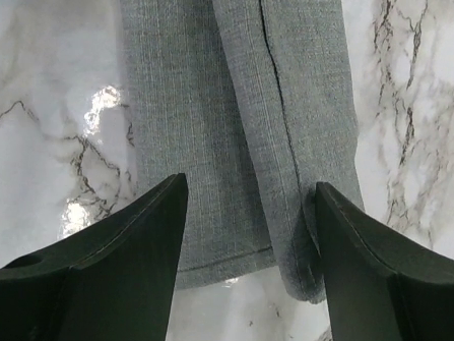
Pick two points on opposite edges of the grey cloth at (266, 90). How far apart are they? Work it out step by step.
Physical size ≈ 9.5 cm
Edges: (132, 105), (351, 82)
Apparent size = √((351 − 132)² + (105 − 82)²) = 220 px
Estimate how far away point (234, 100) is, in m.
0.17
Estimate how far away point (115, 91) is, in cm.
17.2
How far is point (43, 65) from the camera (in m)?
0.16
